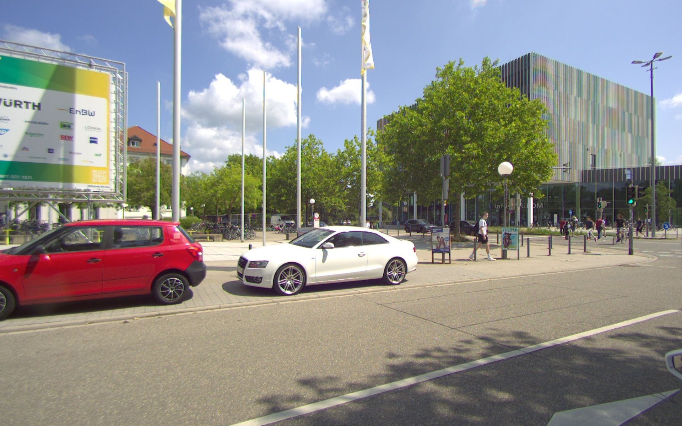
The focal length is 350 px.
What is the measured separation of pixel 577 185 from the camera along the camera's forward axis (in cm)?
6445

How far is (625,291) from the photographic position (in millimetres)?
7418

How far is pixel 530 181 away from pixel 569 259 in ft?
25.7

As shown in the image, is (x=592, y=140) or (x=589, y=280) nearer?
(x=589, y=280)

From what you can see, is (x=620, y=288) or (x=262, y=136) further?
(x=262, y=136)

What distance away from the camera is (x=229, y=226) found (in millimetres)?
26820

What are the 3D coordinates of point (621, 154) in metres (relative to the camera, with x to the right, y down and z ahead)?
(57.59, -12.10, 72.47)

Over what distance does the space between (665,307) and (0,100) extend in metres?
14.2

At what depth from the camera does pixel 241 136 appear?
2530cm

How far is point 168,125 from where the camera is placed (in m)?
8.28

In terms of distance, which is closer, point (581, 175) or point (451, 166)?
point (451, 166)

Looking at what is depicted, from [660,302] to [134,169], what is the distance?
1335 inches

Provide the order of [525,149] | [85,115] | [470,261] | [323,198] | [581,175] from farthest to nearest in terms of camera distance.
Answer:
[581,175]
[323,198]
[525,149]
[470,261]
[85,115]

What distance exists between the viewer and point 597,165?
223ft

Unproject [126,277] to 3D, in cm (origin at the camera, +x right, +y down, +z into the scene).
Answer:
(-373, 102, 602)

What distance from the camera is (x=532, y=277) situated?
9.57 m

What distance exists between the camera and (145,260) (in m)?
6.18

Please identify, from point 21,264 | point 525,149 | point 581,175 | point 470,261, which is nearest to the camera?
point 21,264

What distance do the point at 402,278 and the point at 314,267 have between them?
8.91 ft

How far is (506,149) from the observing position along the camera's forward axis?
19.2m

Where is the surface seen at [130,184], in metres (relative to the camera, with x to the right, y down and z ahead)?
(-15.07, -2.14, 24.68)

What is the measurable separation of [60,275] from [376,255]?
601 cm

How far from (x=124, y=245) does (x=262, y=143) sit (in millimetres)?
15153
